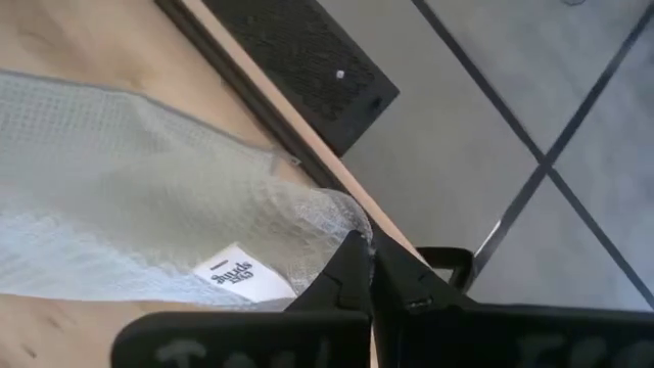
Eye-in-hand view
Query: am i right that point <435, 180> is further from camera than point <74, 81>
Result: yes
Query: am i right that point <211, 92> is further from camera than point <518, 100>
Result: no
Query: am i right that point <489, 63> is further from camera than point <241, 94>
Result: yes
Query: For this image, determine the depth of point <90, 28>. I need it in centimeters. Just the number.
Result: 35.3
